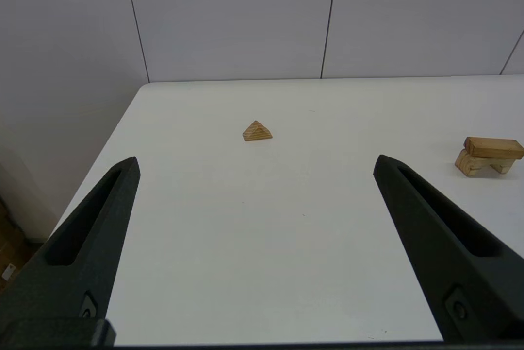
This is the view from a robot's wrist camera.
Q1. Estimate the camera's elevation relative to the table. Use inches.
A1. The camera is at 11.4 in.

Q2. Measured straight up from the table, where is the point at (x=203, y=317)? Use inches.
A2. Its height is 0.0 in.

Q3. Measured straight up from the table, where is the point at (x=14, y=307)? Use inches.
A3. Its height is 9.1 in.

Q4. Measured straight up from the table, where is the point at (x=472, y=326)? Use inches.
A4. It's 8.5 in up.

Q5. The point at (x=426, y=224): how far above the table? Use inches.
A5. Its height is 8.6 in.

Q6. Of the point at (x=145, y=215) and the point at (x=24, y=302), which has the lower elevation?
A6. The point at (x=145, y=215) is lower.

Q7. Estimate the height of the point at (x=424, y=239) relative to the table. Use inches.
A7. It's 8.4 in up.

